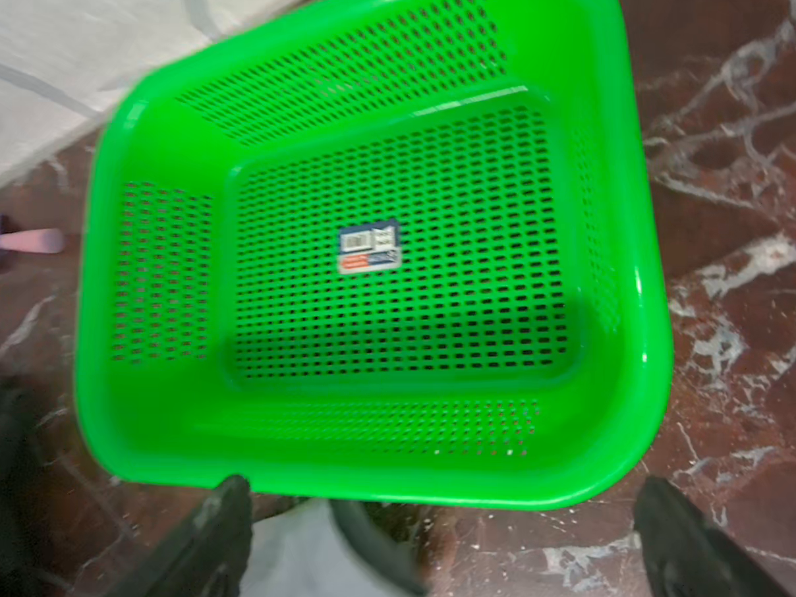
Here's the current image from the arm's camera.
Euclidean distance, fingertips → the green basket located at (95,322) (cm)?
=> 33.6
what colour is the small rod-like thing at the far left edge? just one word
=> pink
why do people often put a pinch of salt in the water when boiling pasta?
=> it seasons the pasta as it cooks so it doesn't taste bland.
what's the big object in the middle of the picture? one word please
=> basket
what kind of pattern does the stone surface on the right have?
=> it's a dark reddish-brown with pale, irregular veins running through it, like marble.
